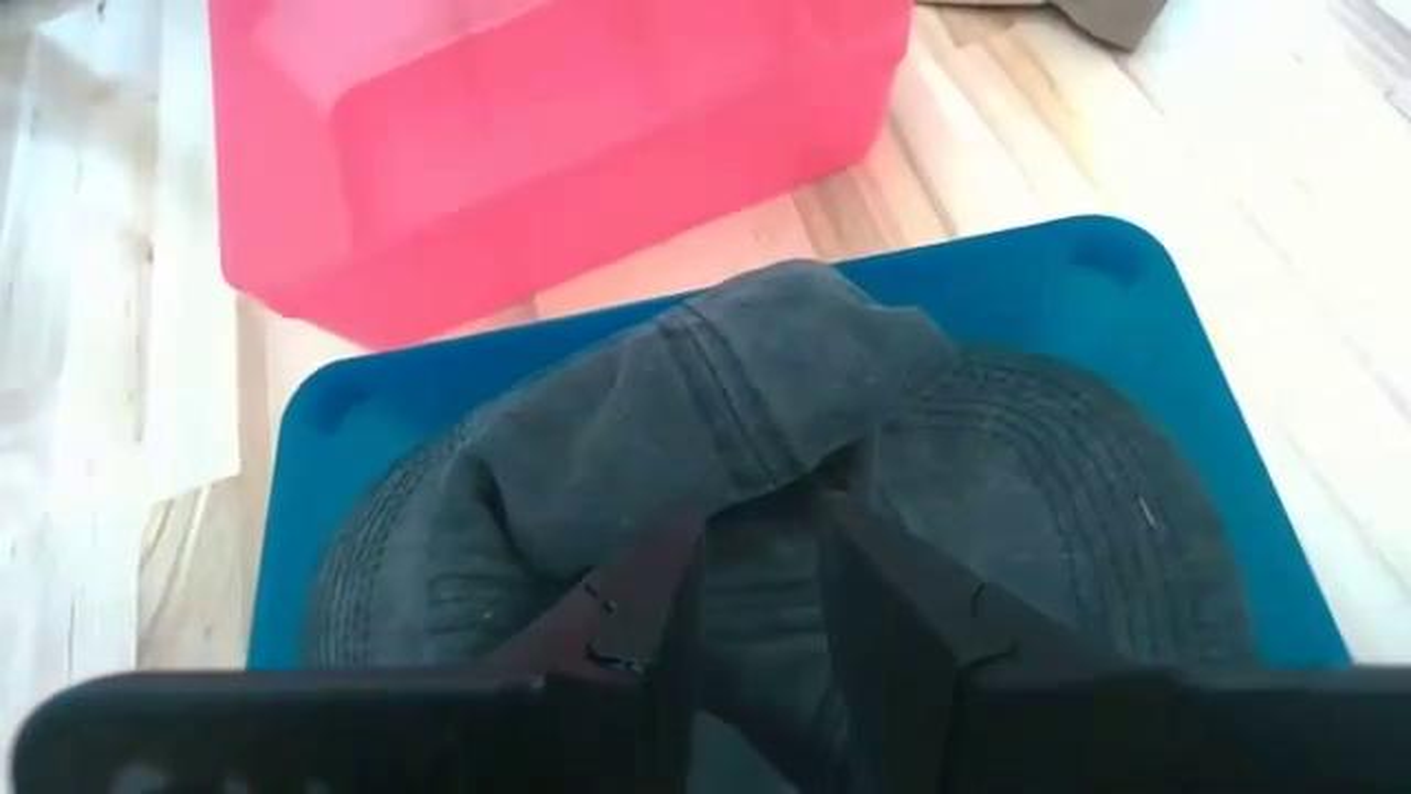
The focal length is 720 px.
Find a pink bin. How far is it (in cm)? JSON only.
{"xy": [530, 122], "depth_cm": 33.7}
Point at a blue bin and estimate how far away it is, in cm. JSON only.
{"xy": [1035, 276], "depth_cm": 20.1}
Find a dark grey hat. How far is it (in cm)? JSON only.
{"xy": [752, 442], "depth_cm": 13.6}
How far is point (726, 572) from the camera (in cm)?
14.9
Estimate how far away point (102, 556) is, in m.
0.30
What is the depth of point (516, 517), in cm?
15.0
